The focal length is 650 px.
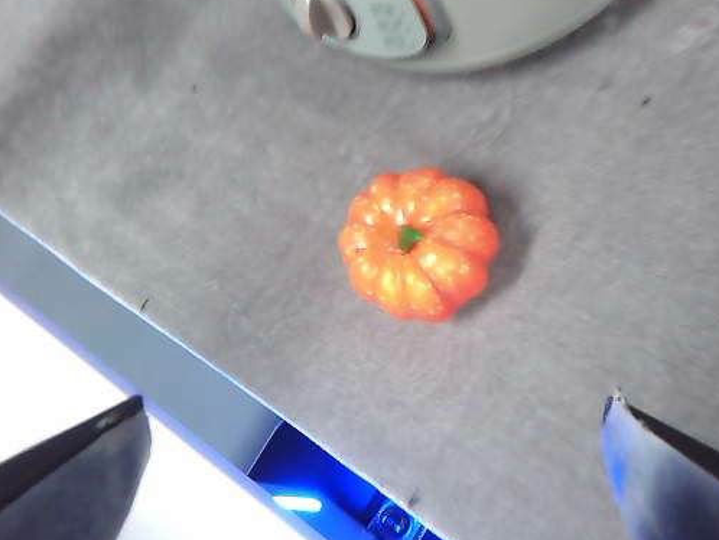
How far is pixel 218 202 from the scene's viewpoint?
1.426ft

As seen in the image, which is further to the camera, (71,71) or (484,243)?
(71,71)

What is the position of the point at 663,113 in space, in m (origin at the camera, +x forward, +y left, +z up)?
(0.348, -0.163, 0.084)

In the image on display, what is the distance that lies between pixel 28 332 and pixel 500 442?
331 mm

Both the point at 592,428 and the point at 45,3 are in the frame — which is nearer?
the point at 592,428

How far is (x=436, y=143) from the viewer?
392 millimetres

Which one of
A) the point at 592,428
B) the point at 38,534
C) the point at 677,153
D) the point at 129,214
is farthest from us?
the point at 129,214

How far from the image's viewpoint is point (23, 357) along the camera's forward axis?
454 millimetres

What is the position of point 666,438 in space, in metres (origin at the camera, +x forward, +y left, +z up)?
(0.109, -0.052, -0.029)

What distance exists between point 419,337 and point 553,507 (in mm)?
111

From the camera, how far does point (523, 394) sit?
33.5 centimetres

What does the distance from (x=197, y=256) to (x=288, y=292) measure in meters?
0.07

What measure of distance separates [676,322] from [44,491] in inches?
11.84

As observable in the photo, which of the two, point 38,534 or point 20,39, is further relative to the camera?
point 20,39

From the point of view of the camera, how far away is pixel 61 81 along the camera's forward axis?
1.690 ft

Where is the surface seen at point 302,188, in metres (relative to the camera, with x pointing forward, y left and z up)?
(0.416, 0.036, 0.052)

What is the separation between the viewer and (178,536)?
0.37 m

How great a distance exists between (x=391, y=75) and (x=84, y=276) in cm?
25.0

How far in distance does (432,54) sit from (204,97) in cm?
18.3

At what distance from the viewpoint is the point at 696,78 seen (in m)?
0.35

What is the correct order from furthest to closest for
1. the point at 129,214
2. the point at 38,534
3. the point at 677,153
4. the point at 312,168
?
the point at 129,214 > the point at 312,168 > the point at 677,153 > the point at 38,534

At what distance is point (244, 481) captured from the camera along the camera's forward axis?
37.3cm

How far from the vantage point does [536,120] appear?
0.37 meters
